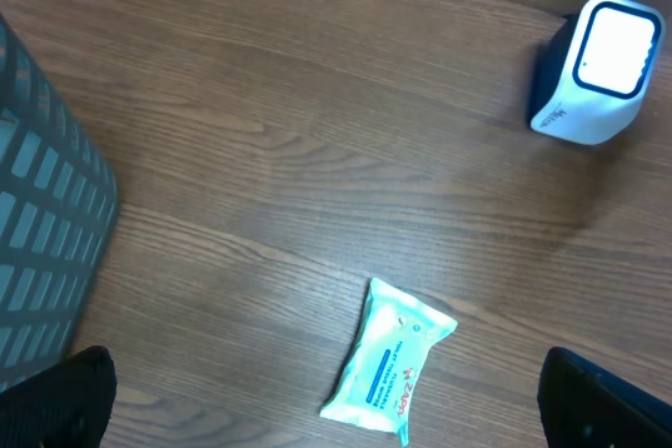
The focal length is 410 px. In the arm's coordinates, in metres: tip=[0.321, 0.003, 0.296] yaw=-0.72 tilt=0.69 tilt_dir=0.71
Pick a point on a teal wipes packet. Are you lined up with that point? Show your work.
Teal wipes packet: pixel (403, 325)
Where the gripper would land, going straight down: (283, 333)
Offset right in the image: about 0.109 m
Offset up in the image: about 0.009 m
Image right, in the arm's axes = (cos(yaw), sin(yaw)) = (cos(-0.72), sin(-0.72)) = (0.752, -0.659)
Image up, in the arm's axes = (-sin(yaw), cos(yaw)) = (0.659, 0.752)
Move = offset right * image right + offset up * image up = 0.109 * (0.752, -0.659) + 0.009 * (0.659, 0.752) = (0.088, -0.065) m
Goal = tip + move = (0.321, 0.003) + (0.088, -0.065) = (0.409, -0.062) m
Length of the move = sqrt(0.088^2 + (-0.065)^2) = 0.109 m
Lined up (within 0.02 m)? 0.109 >= 0.02, so no
